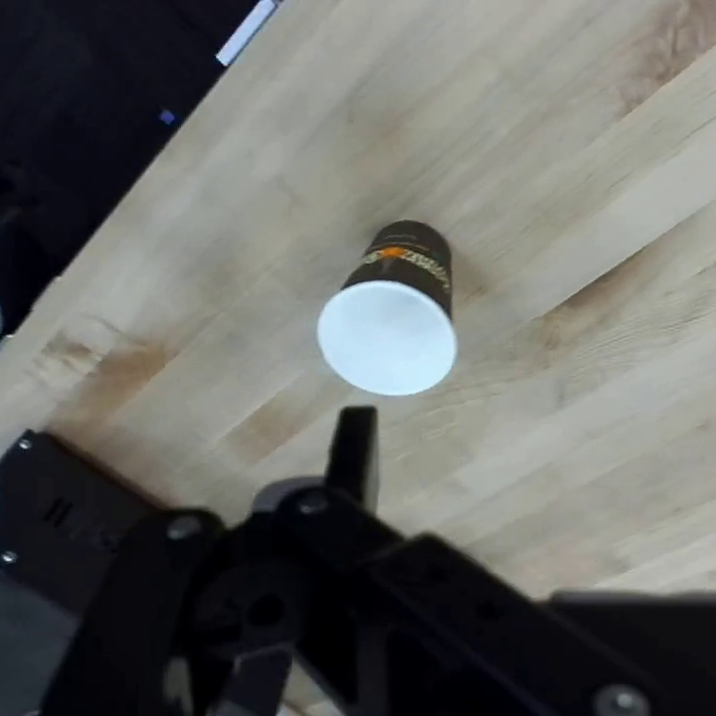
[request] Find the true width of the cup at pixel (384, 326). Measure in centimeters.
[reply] 8 cm.
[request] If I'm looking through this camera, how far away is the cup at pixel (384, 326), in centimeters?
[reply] 45 cm.
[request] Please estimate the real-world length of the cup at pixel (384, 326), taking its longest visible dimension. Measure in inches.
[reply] 5 in.
